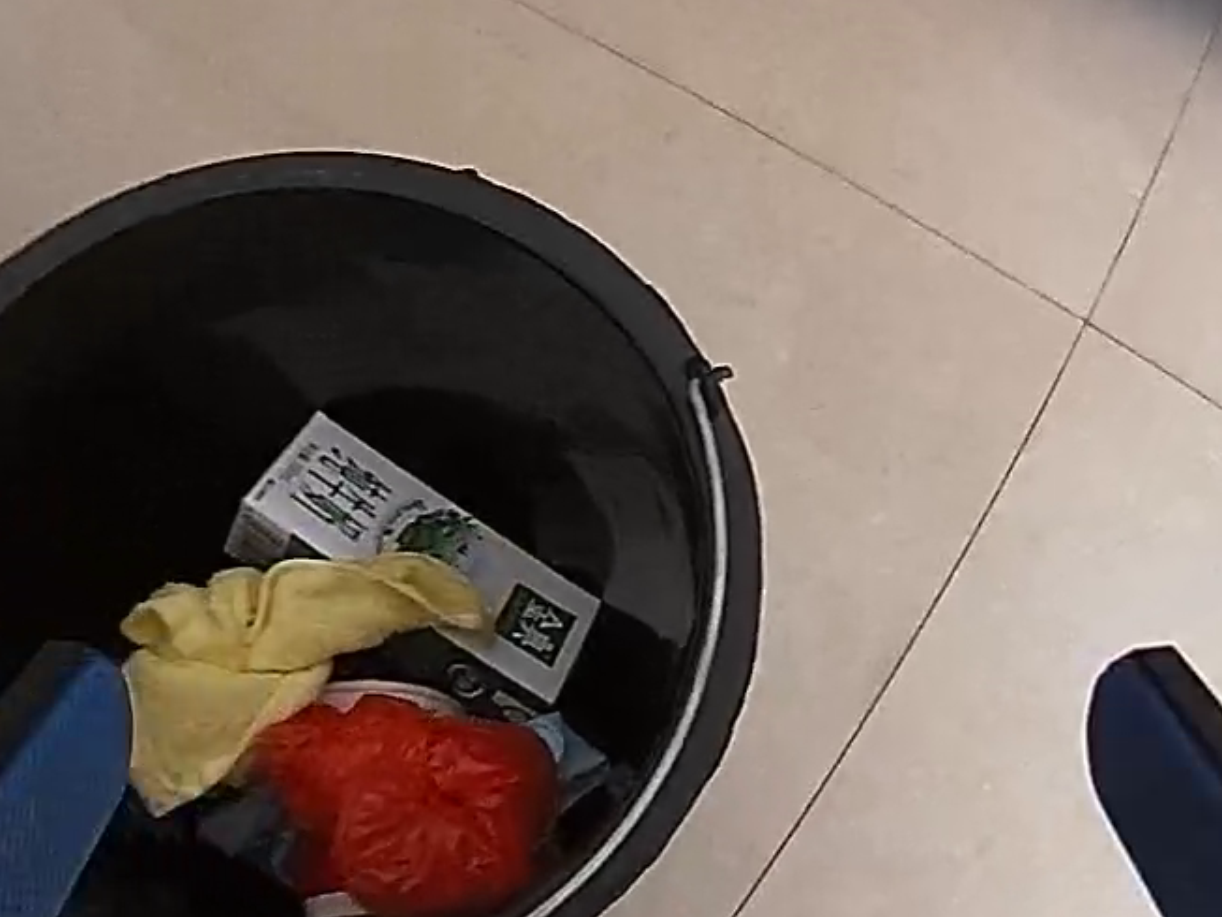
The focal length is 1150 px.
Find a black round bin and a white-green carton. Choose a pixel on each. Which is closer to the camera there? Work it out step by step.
Black round bin: at (725, 506), depth ≈ 27.5 cm
White-green carton: at (403, 515), depth ≈ 40.4 cm
Compare the depths: 27.5 < 40.4
Closer: black round bin
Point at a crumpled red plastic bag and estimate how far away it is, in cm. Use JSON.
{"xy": [412, 798], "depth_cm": 29.6}
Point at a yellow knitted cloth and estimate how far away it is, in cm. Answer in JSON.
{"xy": [266, 652], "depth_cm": 33.9}
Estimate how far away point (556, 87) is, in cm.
68.1
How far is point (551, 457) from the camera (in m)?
0.410
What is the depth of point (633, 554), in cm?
40.1
